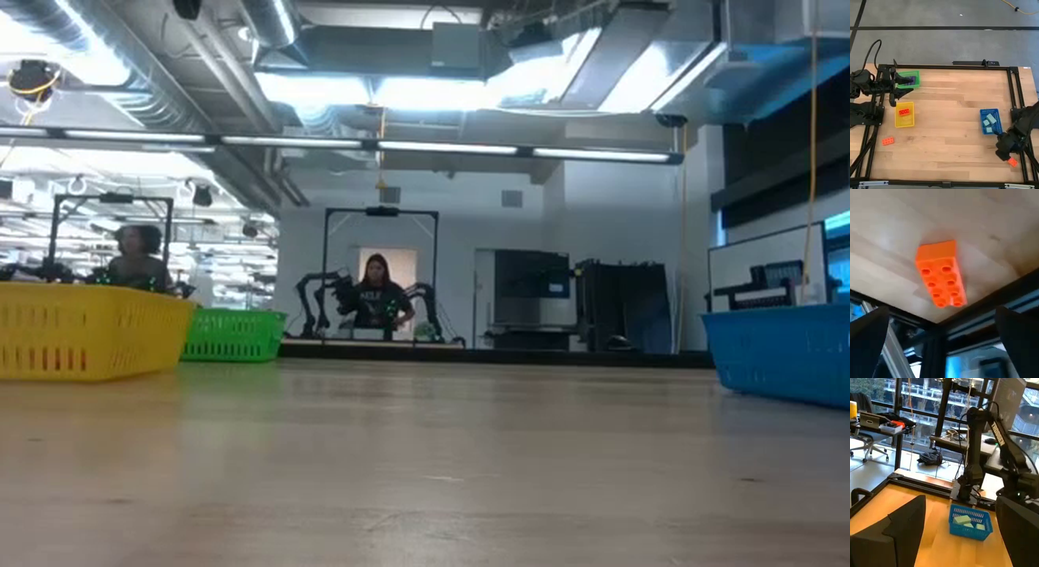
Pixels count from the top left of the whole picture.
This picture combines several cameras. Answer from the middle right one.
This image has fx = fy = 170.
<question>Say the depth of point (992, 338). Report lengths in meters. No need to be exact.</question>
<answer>0.21 meters</answer>
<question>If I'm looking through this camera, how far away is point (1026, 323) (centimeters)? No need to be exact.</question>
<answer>8 centimeters</answer>
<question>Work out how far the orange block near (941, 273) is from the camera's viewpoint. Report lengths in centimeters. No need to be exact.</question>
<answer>14 centimeters</answer>
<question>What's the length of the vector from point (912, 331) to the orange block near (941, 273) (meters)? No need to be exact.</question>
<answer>0.13 meters</answer>
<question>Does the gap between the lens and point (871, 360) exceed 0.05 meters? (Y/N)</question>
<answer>Y</answer>
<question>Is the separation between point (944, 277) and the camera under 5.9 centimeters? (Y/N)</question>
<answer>N</answer>
